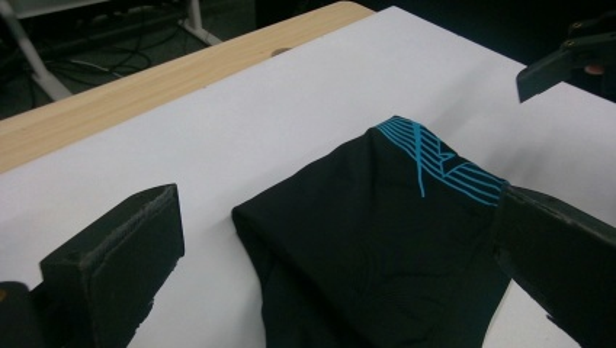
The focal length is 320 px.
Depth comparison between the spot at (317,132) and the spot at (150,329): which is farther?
the spot at (317,132)
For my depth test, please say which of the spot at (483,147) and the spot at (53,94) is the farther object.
the spot at (53,94)
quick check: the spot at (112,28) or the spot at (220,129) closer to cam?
the spot at (220,129)
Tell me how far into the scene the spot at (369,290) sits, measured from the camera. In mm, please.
190 mm
